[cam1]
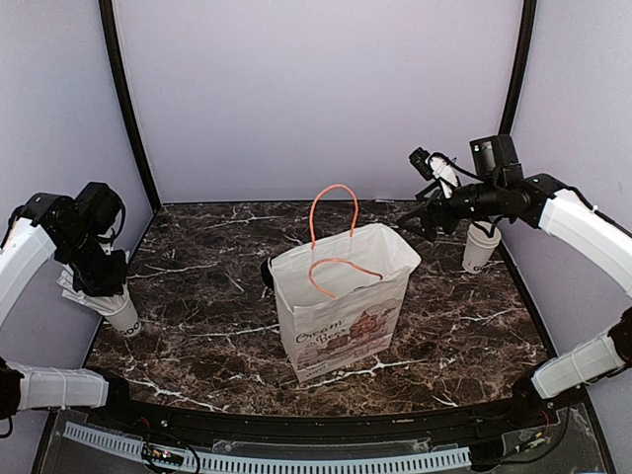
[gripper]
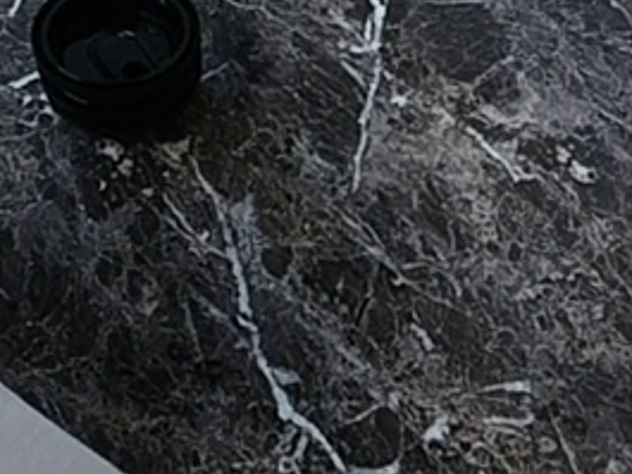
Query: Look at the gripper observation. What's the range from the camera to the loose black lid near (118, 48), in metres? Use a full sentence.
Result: Seen from the camera, the loose black lid near (118, 48) lies at a depth of 0.423 m.
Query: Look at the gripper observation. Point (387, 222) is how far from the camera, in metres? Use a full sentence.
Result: The z-distance from the camera to point (387, 222) is 0.418 m.
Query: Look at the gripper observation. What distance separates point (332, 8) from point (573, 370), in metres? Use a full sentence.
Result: The real-world distance between point (332, 8) and point (573, 370) is approximately 0.252 m.
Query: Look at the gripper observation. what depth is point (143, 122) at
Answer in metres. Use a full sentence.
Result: Looking through the camera, point (143, 122) is about 0.417 m away.
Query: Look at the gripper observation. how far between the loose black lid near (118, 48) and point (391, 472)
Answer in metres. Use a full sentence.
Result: The loose black lid near (118, 48) and point (391, 472) are 0.259 m apart.
